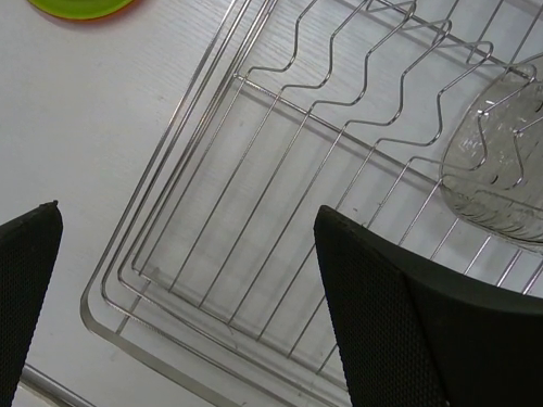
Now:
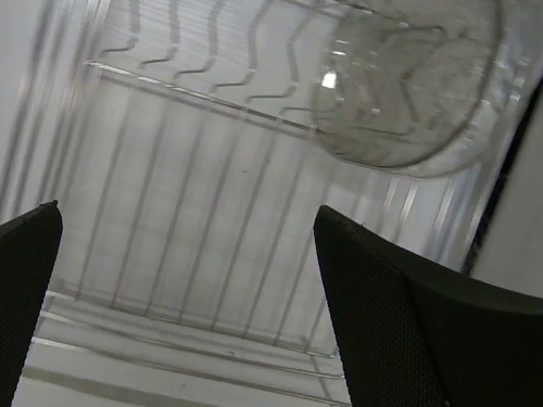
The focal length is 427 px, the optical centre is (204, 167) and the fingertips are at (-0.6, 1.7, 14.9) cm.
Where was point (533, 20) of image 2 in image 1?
out of view
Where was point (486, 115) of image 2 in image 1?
out of view
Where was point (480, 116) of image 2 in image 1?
out of view
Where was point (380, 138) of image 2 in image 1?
[515, 209]
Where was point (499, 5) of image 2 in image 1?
out of view
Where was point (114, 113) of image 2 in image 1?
[244, 126]
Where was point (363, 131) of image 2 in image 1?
[495, 198]
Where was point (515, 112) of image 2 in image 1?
out of view
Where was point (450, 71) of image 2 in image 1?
out of view
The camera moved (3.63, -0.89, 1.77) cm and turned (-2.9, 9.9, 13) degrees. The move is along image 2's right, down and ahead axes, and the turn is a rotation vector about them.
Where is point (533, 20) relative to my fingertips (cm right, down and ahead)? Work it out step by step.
Match in image 1: out of view, so can't triangulate
Depth ≈ 24.5 cm
Right of the camera ≈ 19.2 cm
Down from the camera ≈ -8.6 cm
Offset = (right, down, depth) − fingertips = (19.2, -8.6, 24.5) − (-0.6, 1.7, 14.9) = (19.8, -10.3, 9.6) cm
Would closing now pinch that exact spot? no
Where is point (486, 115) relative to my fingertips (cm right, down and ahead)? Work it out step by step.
Match in image 1: out of view, so can't triangulate
Depth ≈ 24.3 cm
Right of the camera ≈ 16.3 cm
Down from the camera ≈ -3.0 cm
Offset = (right, down, depth) − fingertips = (16.3, -3.0, 24.3) − (-0.6, 1.7, 14.9) = (16.9, -4.7, 9.4) cm
Would closing now pinch that exact spot? no
